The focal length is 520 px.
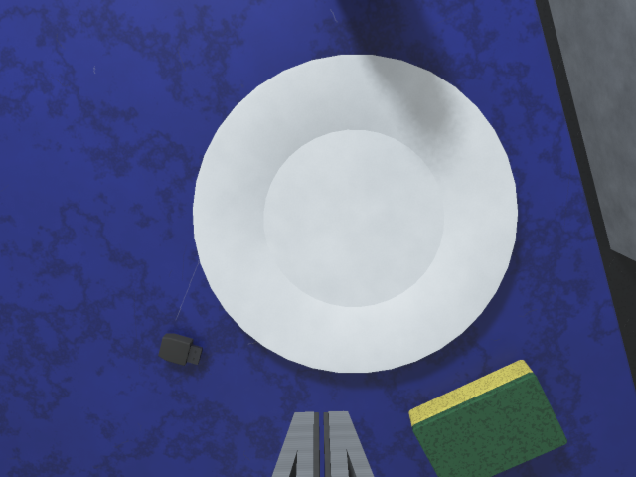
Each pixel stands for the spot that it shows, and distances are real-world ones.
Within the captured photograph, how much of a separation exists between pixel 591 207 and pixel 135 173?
3.630ft

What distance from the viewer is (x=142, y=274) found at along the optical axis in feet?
1.285

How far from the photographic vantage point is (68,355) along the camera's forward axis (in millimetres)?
409

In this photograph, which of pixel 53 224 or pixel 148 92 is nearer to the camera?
pixel 148 92

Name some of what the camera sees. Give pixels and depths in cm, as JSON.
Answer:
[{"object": "plate", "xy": [355, 214], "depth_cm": 37.0}, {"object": "sponge", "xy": [488, 424], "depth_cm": 37.8}, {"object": "plug", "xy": [179, 350], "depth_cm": 39.4}]

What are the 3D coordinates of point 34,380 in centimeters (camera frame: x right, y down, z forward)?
(-22.5, 11.2, 41.5)

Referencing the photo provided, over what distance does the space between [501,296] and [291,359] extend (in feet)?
0.536

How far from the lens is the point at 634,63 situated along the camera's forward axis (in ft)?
2.815

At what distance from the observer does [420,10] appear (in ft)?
1.122

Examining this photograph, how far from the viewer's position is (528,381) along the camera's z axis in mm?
369

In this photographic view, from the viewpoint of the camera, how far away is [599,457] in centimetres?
41.1

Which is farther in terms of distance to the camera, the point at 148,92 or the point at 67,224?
the point at 67,224

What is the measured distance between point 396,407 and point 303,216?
0.558 ft

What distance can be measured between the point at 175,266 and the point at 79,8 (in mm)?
187

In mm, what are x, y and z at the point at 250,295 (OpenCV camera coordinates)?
(-49, 42, 380)

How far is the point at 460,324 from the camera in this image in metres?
0.375

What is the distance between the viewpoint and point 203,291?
0.393 metres
